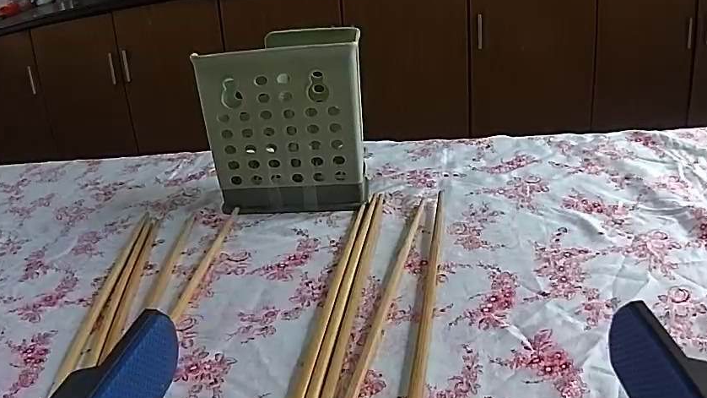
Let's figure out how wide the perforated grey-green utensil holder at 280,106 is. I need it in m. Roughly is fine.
around 0.13m
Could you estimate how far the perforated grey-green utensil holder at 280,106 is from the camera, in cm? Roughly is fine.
around 39cm
